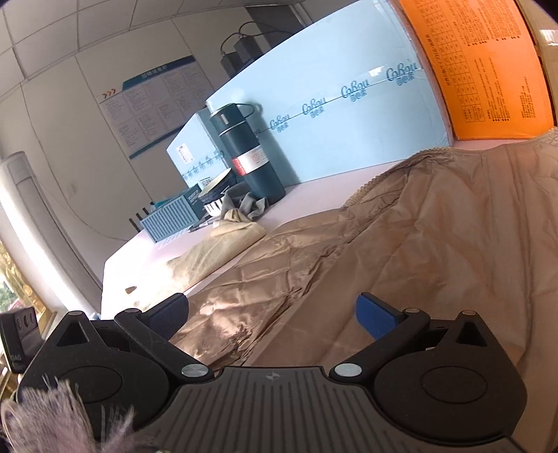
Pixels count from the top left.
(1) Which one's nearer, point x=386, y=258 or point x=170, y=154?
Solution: Point x=386, y=258
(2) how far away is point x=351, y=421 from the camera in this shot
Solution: 4.0 cm
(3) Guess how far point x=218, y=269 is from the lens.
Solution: 39.0 cm
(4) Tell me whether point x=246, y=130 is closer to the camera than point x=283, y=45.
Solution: No
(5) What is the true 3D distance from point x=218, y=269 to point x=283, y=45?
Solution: 40.5 cm
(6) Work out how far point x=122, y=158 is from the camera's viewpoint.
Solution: 203.9 cm
